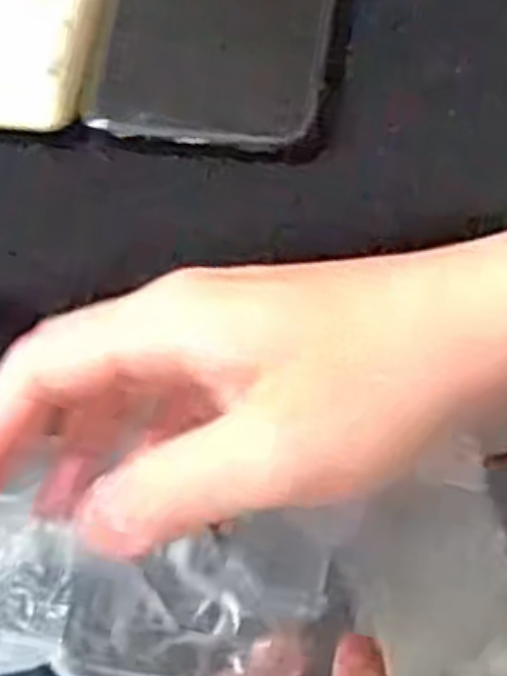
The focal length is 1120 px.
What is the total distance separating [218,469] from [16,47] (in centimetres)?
17.6

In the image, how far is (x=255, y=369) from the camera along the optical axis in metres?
0.267

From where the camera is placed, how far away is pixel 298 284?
0.276m

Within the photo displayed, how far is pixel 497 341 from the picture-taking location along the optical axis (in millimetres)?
266

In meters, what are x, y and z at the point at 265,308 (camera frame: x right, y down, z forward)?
(0.003, -0.007, 0.272)

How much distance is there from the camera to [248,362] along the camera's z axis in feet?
0.879

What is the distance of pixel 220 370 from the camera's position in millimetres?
271

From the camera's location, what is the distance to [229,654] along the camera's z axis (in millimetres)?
471

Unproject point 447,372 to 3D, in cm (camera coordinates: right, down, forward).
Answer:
(4.6, 0.8, 26.5)

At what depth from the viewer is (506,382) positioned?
266 mm

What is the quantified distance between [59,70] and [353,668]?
25.2 centimetres

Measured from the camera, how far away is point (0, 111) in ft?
1.206

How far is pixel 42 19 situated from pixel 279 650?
27.2cm

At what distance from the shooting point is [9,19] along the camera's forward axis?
369 millimetres

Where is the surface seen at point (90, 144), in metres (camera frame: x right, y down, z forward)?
(-0.053, -0.064, 0.370)
